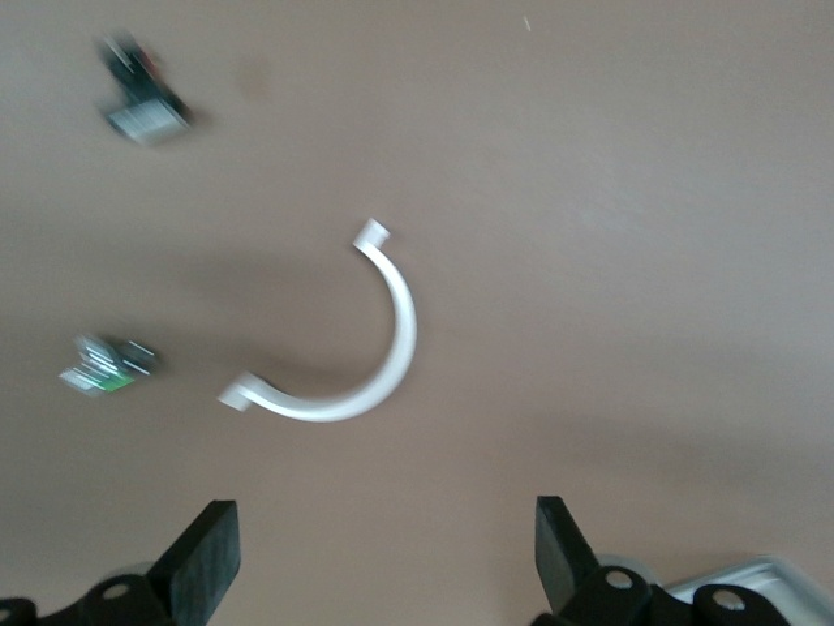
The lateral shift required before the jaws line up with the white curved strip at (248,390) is 13.3 cm to the left.
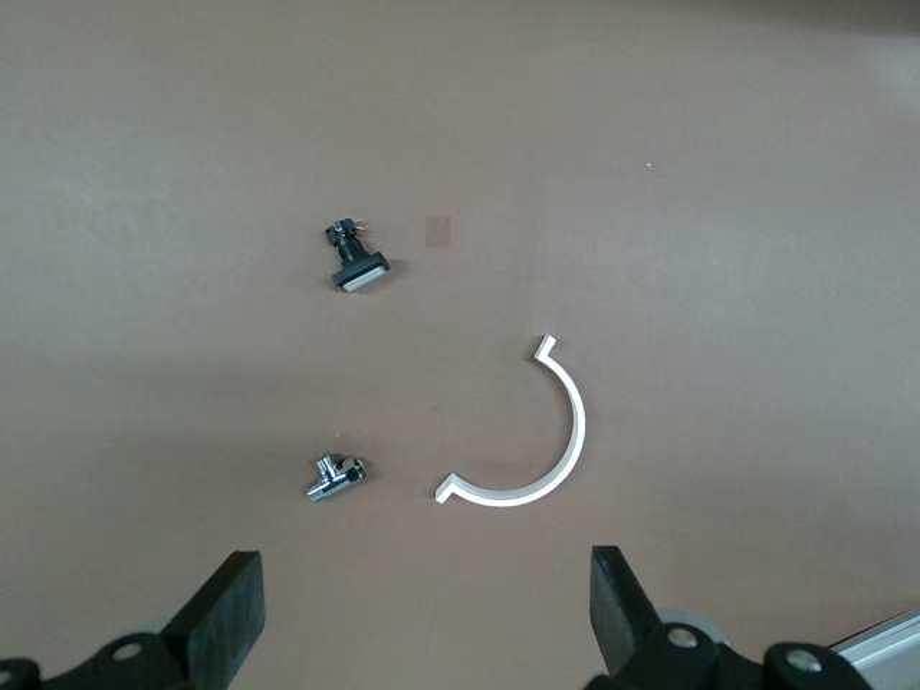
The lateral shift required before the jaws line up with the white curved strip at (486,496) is 3.1 cm to the right.
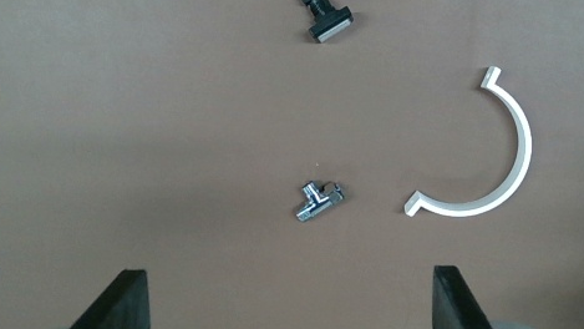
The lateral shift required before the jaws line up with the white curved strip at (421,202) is 12.0 cm to the right.
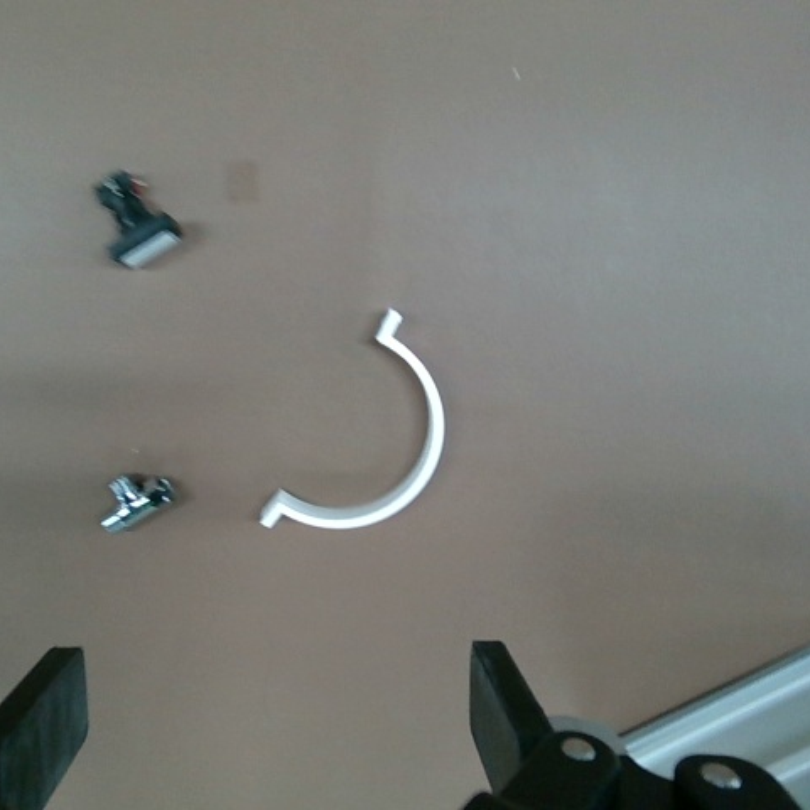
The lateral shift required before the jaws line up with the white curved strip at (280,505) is 2.3 cm to the left.
